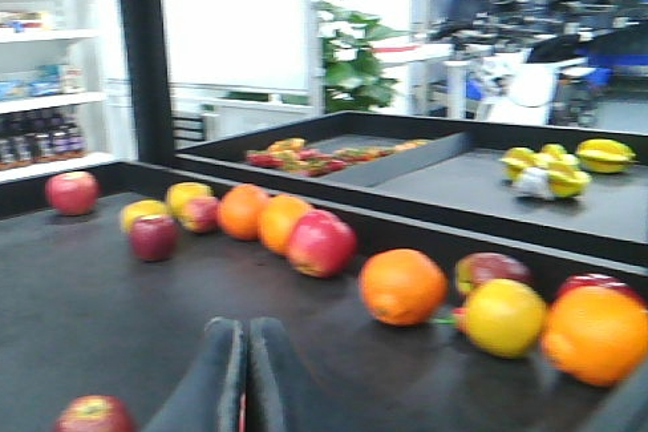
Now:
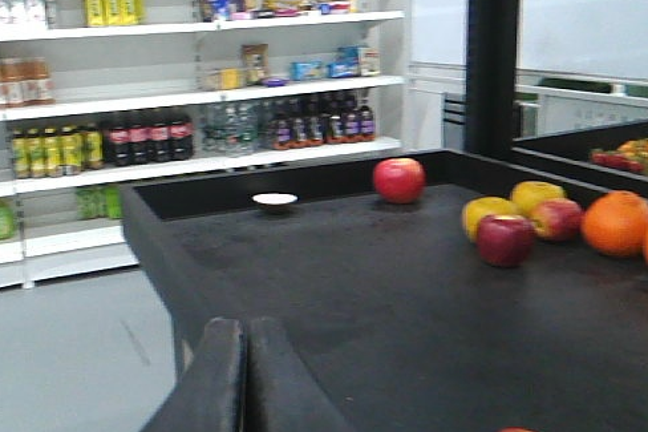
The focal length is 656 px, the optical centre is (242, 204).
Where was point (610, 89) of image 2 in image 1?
[268, 99]
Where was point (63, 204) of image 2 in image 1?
out of view
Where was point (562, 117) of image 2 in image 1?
[236, 124]
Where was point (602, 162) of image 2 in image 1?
[253, 162]
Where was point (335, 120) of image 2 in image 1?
[42, 138]
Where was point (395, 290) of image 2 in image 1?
[48, 297]
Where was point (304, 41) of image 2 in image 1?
[0, 60]
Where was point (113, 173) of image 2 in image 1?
out of view
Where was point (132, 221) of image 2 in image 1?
out of view
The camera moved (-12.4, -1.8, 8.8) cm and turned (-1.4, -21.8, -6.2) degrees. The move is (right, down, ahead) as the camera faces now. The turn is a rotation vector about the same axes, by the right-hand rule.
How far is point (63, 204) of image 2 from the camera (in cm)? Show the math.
In image 1: out of view, so can't triangulate
Depth ≈ 308.8 cm
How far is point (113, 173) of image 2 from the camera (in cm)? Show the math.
In image 1: out of view, so can't triangulate
Depth ≈ 284.8 cm
